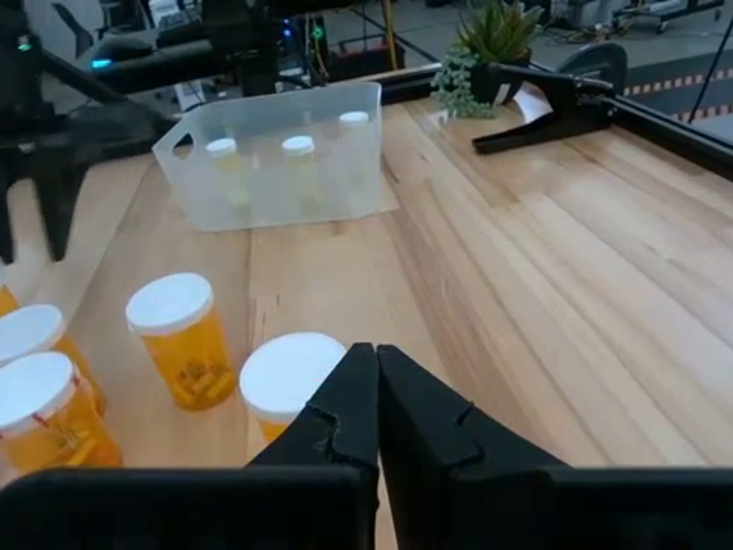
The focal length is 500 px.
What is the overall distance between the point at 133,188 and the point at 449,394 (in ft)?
1.879

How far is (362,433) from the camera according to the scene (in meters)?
0.067

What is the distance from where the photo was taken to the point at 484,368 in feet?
0.913

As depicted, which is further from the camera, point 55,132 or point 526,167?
point 526,167

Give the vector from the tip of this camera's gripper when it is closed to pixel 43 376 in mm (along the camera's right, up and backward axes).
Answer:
(-150, -27, -104)

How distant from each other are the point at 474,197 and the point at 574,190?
0.274 ft

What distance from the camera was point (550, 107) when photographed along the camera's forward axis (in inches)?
23.12

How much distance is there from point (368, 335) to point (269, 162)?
0.190 m

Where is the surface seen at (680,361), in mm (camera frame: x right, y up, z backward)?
(164, -45, -269)

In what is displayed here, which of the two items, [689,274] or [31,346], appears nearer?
[31,346]

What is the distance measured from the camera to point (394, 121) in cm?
63.1

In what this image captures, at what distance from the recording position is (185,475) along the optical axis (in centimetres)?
3.4

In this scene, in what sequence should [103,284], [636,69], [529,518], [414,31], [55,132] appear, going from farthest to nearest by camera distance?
1. [414,31]
2. [636,69]
3. [103,284]
4. [55,132]
5. [529,518]

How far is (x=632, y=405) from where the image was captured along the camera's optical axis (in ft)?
0.817

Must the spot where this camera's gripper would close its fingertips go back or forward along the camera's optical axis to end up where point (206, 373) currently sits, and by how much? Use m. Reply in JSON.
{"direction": "forward", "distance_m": 0.158}

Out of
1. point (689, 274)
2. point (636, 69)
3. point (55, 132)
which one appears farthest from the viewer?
point (636, 69)

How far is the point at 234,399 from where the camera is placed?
0.911 ft

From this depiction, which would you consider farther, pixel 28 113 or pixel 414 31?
pixel 414 31

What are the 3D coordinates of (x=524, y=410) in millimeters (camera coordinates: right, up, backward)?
(79, -68, -253)

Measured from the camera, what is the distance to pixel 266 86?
26.03 inches

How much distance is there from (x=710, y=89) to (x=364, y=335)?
3627 mm

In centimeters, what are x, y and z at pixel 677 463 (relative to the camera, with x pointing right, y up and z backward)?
(13.4, -8.2, -22.2)

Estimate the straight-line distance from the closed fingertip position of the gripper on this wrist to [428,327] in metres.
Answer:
0.205

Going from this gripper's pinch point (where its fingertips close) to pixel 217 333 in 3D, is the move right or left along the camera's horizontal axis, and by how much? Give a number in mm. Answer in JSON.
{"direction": "left", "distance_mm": 85}

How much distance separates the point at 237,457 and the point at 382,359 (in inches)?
7.13

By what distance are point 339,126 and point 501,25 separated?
26.5 centimetres

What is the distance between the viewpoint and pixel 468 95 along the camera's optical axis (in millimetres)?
613
